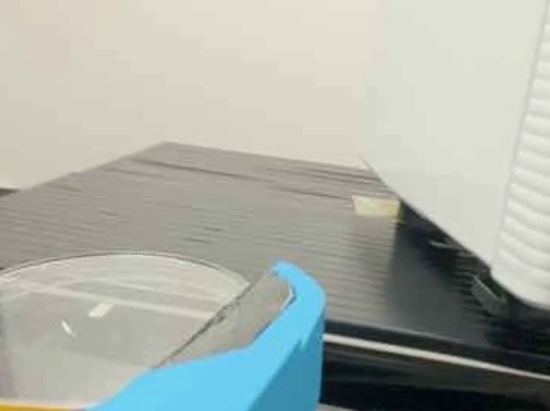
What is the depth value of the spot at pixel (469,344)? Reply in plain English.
Estimated at 360 mm.

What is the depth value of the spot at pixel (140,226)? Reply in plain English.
Estimated at 530 mm.

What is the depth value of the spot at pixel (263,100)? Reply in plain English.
Estimated at 1033 mm.

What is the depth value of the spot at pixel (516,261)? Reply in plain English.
Estimated at 300 mm.

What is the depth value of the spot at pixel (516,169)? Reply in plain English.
Estimated at 305 mm.

